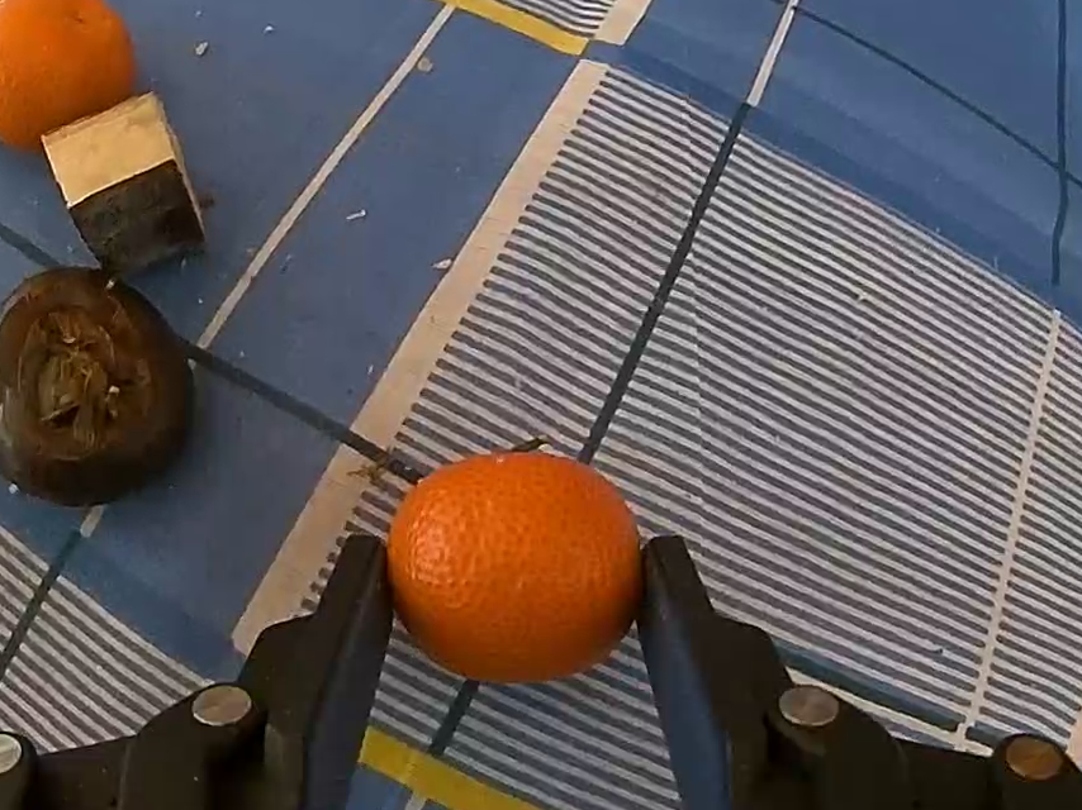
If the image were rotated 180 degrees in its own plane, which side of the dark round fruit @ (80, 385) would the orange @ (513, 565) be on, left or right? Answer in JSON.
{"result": "left"}
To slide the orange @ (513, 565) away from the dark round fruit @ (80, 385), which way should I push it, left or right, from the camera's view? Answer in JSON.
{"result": "right"}
